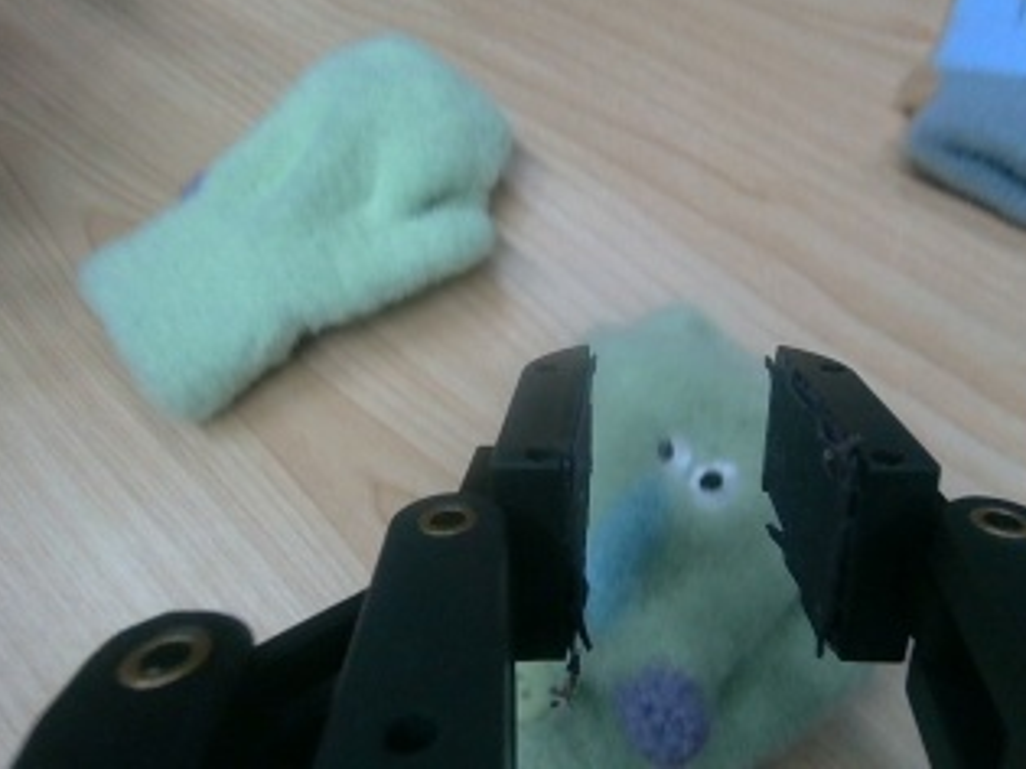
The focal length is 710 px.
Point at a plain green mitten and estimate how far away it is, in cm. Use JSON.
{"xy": [330, 216], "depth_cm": 17.6}
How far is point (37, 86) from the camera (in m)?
0.231
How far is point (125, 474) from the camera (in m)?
0.164
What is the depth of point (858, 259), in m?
0.190
